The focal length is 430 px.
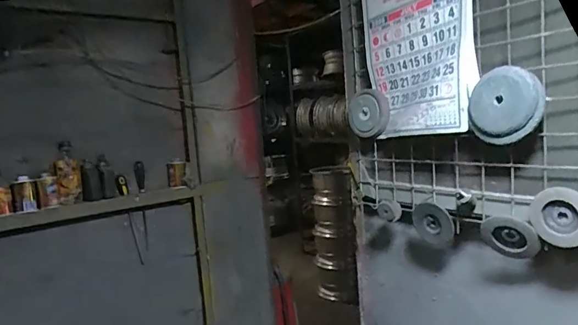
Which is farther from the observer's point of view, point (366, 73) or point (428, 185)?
point (366, 73)

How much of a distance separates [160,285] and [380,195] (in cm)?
78.3

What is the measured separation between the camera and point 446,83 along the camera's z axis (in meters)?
0.778

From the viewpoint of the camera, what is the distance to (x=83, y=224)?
1.201 meters

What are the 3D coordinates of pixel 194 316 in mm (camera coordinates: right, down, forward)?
(-308, 501, 1385)

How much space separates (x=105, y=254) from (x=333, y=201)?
1.829 metres

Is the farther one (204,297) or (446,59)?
(204,297)

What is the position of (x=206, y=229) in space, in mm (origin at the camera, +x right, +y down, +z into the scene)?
(-272, 223, 1409)

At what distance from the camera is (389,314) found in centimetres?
104.3

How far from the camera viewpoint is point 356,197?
3.470 feet

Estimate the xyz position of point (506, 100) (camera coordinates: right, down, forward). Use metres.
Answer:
(0.355, -0.102, 0.693)

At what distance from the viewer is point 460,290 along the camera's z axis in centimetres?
89.9

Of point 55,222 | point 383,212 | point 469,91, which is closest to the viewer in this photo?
point 469,91

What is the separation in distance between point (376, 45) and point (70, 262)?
39.82 inches

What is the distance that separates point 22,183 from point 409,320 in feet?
3.331

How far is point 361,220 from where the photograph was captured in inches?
41.32

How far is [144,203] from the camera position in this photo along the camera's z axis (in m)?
1.277

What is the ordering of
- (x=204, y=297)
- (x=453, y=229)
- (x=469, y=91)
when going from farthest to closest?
(x=204, y=297) → (x=453, y=229) → (x=469, y=91)

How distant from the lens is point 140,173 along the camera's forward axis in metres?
1.287

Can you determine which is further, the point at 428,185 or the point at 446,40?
the point at 428,185

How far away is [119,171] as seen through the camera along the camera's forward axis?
125.7 centimetres

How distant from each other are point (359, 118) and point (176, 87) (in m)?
0.617

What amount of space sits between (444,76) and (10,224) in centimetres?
108.9
